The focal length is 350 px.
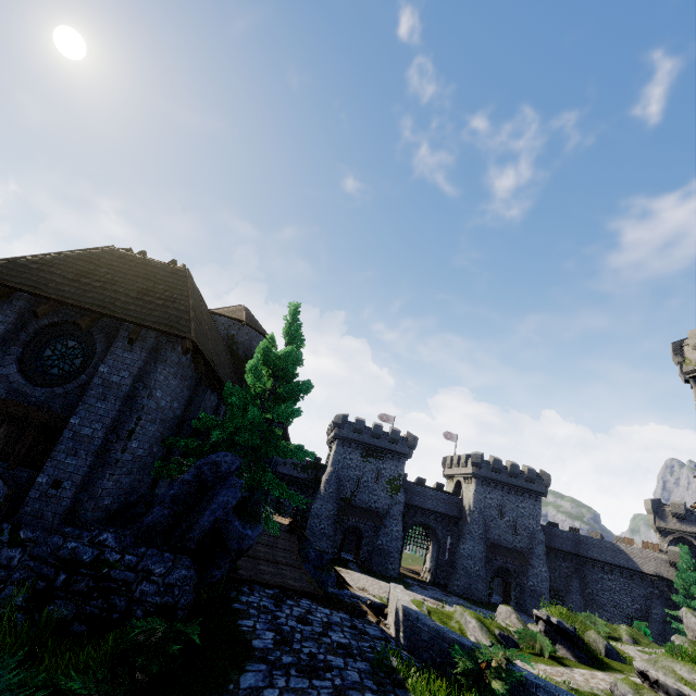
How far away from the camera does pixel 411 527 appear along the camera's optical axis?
47469 mm

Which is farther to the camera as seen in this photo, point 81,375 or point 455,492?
point 455,492

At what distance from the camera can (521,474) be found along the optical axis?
48594 millimetres

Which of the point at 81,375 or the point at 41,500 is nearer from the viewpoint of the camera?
the point at 41,500

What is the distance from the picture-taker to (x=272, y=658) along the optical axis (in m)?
6.68

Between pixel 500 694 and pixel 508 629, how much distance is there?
53.8 feet

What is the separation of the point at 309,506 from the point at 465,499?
860 inches

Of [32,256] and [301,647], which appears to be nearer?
[301,647]

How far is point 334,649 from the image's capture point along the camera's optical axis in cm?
734

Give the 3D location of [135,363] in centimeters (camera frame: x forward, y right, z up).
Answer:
(993, -607, -45)

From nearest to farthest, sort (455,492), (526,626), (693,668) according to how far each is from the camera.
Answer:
1. (693,668)
2. (526,626)
3. (455,492)

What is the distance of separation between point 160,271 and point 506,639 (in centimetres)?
2295

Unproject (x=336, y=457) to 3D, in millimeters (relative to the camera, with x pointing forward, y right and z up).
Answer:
(46219, -1517, -14516)

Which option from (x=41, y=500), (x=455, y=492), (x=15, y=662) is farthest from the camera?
(x=455, y=492)

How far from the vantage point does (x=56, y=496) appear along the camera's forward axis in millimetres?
8547

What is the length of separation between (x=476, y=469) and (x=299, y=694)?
1866 inches

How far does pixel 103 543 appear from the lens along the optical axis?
8.36 meters

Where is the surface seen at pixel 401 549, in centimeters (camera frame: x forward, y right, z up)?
(4625, 715, -2681)

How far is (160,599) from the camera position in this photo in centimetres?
788

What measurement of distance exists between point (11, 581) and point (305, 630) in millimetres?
6534

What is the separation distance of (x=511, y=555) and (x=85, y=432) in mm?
51169

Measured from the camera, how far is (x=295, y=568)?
1291 cm

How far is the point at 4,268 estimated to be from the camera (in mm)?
10445
